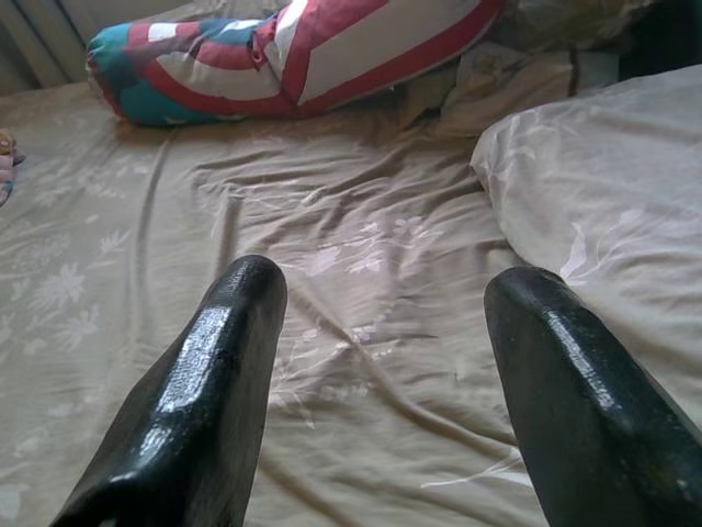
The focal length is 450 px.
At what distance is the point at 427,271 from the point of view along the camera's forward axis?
512 millimetres

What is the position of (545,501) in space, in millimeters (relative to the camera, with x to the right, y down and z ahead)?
(34, 43, 78)

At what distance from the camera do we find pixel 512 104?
688mm

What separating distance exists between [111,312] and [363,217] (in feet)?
1.13

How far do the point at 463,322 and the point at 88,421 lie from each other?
38.8 centimetres

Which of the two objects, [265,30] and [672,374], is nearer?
[672,374]

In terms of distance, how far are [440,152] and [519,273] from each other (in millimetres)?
622

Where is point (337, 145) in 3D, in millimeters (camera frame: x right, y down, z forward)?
(-28, -201, 749)

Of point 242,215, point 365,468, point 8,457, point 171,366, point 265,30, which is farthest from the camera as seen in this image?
point 265,30

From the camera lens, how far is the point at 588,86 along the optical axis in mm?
679

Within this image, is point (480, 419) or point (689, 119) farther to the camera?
point (689, 119)

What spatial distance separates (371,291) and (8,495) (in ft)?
1.26

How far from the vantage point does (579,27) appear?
0.68 metres

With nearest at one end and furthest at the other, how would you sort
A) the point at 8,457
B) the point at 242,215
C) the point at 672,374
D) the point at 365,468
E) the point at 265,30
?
the point at 672,374
the point at 365,468
the point at 8,457
the point at 242,215
the point at 265,30

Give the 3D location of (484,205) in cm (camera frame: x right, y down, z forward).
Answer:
(16.9, -7.5, 57.1)

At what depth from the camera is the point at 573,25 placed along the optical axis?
682 millimetres

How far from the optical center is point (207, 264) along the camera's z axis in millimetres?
584

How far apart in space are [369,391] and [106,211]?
56.8cm

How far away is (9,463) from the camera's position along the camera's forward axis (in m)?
0.41

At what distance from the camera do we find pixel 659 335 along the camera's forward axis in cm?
31.2

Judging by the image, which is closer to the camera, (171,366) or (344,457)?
(171,366)

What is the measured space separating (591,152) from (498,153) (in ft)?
0.36

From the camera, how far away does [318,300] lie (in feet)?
1.64
